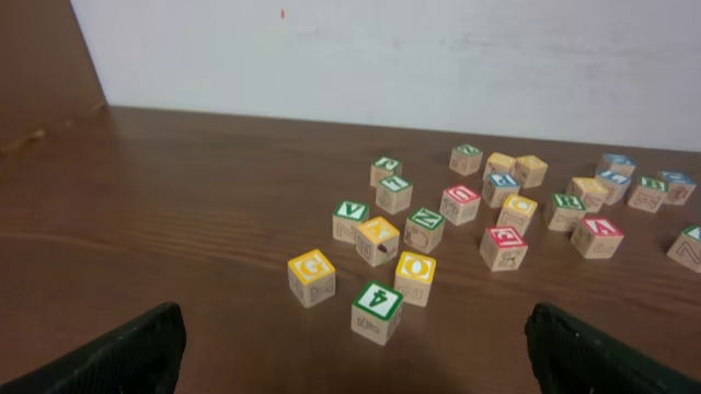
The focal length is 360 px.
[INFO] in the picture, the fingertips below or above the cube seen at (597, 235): Below.
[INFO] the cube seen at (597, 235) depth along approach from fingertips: 21.6 centimetres.
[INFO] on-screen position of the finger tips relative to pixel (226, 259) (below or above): Below.
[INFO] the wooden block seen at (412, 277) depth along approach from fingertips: 15.9 centimetres.
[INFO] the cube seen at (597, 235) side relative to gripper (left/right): Right.
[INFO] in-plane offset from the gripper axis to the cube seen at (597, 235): Right 23.4 centimetres / down 10.9 centimetres.
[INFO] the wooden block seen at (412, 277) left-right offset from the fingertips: Right 4.8 centimetres.
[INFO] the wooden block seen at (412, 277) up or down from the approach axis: Down.
